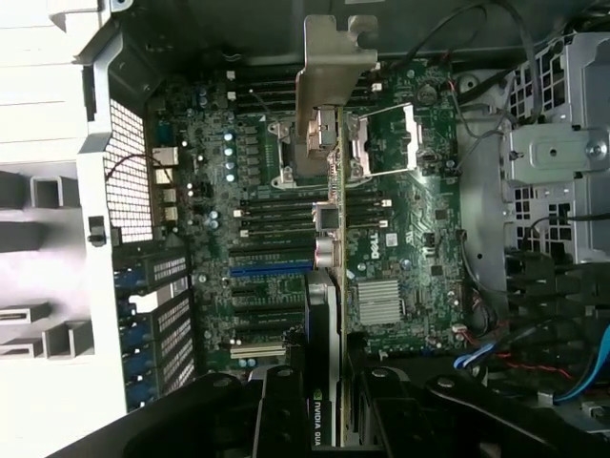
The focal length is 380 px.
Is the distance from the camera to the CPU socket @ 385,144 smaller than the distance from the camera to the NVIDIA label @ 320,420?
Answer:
no
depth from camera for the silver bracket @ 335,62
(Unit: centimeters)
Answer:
12.2 cm
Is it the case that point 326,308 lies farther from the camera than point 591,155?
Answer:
no
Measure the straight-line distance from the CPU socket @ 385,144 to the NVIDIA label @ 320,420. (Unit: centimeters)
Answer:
30.9 cm
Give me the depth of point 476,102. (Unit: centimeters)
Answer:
40.7 cm
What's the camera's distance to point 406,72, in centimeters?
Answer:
38.5 cm
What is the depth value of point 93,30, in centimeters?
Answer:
23.5 cm
